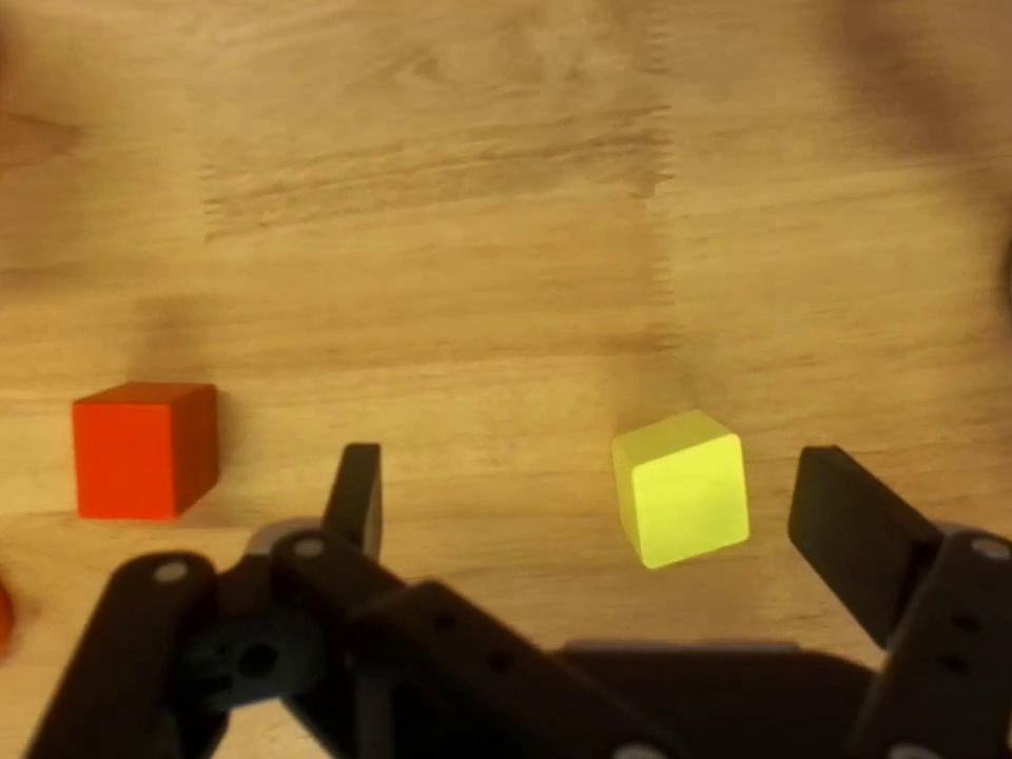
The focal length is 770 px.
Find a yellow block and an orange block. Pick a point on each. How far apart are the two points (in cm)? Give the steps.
Yellow block: at (679, 456), depth ≈ 19.4 cm
Orange block: at (146, 425), depth ≈ 20.4 cm
Difference across the image ≈ 13.8 cm
Depth difference = 20.4 - 19.4 = 1.0 cm
Distance = √(difference across the image² + depth difference²) = √(13.8² + 1.0²) = 13.8 cm
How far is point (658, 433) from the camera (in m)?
0.217
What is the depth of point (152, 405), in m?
0.203
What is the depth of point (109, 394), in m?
0.215
